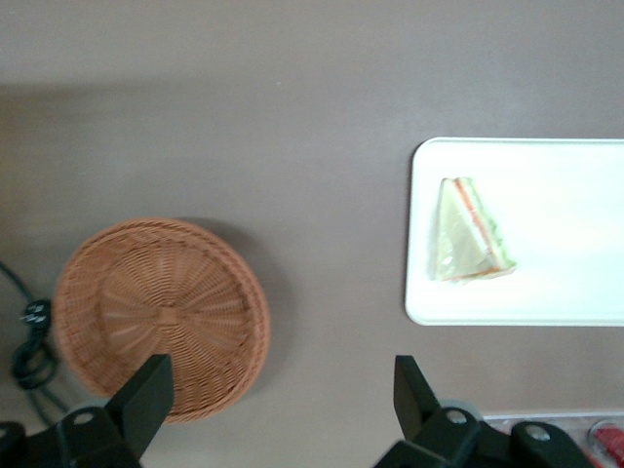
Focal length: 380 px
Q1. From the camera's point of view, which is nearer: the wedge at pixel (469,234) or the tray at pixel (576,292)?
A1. the wedge

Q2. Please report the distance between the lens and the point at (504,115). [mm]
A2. about 510 millimeters

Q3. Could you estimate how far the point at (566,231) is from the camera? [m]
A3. about 0.537 meters

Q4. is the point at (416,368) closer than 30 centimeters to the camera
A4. yes

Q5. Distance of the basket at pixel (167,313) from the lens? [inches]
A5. about 21.3 inches

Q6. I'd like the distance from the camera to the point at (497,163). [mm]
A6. about 521 millimeters

